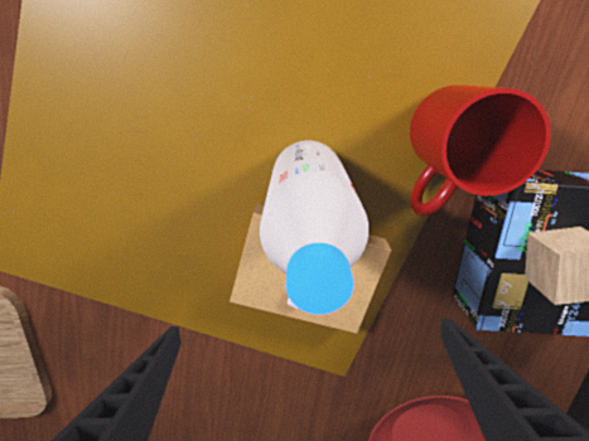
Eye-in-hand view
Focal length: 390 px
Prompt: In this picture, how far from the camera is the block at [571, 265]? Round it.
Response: Maybe 11 in.

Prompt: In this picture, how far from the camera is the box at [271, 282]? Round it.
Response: Maybe 15 in.

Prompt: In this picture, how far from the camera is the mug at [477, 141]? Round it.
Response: Maybe 14 in.

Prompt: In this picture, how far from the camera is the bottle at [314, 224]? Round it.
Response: Maybe 8 in.

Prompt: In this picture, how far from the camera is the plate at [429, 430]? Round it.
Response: Maybe 18 in.

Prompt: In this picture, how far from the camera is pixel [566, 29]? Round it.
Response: Maybe 12 in.

